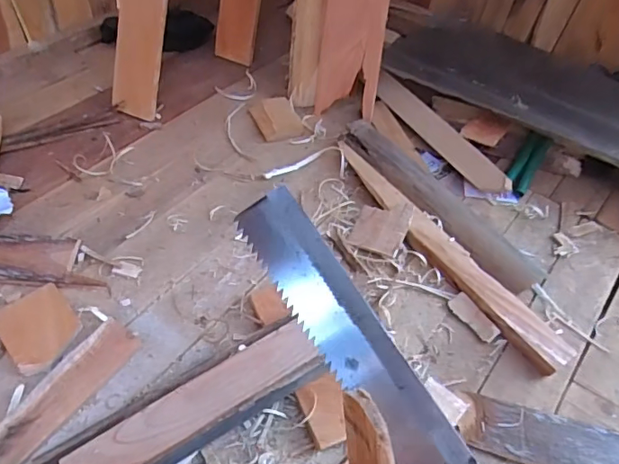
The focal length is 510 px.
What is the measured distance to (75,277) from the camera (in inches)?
28.71

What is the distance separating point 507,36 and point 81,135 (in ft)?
3.268

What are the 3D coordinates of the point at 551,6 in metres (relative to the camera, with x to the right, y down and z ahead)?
(0.536, -0.500, 1.166)

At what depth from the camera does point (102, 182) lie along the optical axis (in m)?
0.874

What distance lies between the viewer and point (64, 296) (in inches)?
27.90

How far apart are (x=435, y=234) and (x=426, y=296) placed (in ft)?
0.351

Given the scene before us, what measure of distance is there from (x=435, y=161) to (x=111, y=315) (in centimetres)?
65.0

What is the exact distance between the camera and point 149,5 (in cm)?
90.8

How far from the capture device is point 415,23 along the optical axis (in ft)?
4.117

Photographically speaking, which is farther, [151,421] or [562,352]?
[562,352]

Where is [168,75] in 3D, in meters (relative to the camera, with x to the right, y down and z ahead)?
(-0.319, -0.355, 1.128)

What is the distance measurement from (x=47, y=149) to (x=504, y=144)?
0.870 metres

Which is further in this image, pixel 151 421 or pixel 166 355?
pixel 166 355

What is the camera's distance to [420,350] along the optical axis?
728mm

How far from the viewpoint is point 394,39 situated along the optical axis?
3.893 feet

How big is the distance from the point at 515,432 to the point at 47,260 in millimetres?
687

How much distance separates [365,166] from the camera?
91.7 centimetres

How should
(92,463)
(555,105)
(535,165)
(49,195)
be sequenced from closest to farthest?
(92,463)
(49,195)
(535,165)
(555,105)

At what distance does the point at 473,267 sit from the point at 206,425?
0.466 m

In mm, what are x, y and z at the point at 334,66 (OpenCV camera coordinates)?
(48, -330, 1020)

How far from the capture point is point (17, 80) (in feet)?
3.387

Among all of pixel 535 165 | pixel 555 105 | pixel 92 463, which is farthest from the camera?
pixel 555 105

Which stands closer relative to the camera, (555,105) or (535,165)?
(535,165)
